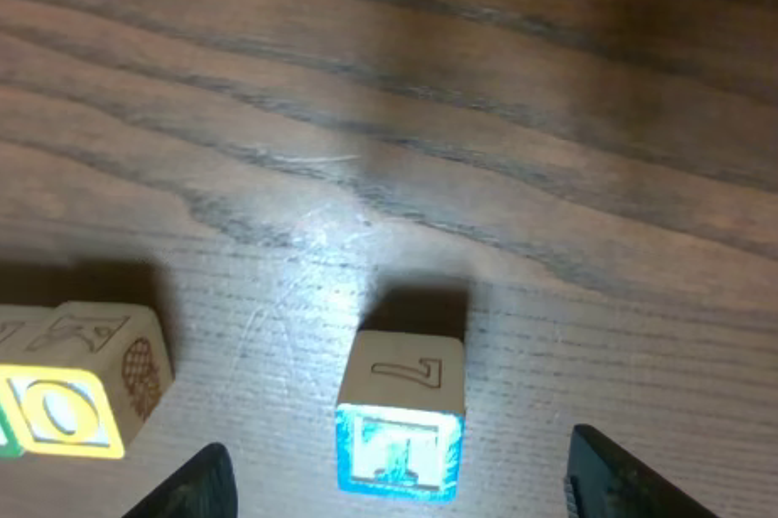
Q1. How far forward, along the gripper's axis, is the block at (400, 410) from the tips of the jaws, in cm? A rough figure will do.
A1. 3 cm along the approach axis.

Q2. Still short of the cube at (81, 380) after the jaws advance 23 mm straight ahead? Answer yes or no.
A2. Yes.

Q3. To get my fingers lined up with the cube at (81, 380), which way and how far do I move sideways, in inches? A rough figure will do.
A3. Maybe 3 in left.

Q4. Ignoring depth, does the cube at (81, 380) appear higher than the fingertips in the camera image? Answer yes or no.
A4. Yes.

